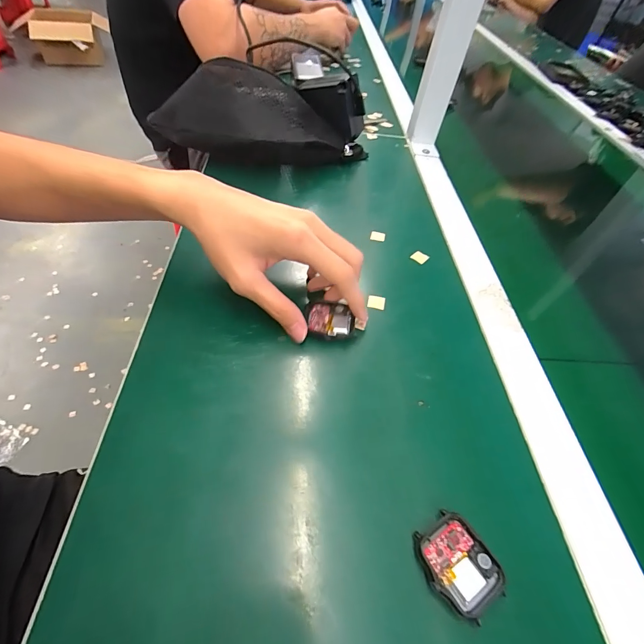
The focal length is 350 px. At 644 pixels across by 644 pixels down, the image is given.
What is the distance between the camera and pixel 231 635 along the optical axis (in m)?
0.197

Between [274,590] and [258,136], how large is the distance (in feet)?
1.397

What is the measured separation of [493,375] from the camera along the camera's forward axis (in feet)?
0.948

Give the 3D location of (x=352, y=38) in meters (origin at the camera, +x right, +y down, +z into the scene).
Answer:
(0.071, -0.658, 0.804)

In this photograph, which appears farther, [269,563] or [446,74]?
[446,74]

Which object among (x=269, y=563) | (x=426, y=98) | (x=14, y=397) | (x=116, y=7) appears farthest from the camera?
(x=14, y=397)

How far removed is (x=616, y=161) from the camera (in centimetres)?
109.3

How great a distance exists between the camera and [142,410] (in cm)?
24.2

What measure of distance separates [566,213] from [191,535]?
1.321 m

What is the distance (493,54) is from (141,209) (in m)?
2.173

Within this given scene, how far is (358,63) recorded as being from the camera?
0.821 meters

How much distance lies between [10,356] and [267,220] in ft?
4.042

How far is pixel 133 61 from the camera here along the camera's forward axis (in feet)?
2.636

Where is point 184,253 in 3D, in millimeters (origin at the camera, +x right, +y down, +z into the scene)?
(-137, -68, 345)

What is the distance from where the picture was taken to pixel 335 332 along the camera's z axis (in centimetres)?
29.6

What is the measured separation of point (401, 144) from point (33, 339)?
122.2 cm

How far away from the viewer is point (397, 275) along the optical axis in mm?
370

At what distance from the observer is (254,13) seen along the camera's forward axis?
633mm

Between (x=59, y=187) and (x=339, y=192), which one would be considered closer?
(x=59, y=187)

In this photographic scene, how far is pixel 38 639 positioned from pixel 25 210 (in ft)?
1.072

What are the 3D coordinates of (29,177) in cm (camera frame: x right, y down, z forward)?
(-24.6, -12.1, 29.1)

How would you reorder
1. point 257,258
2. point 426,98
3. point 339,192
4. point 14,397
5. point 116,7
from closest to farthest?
1. point 257,258
2. point 339,192
3. point 426,98
4. point 116,7
5. point 14,397

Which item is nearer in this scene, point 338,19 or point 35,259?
point 338,19
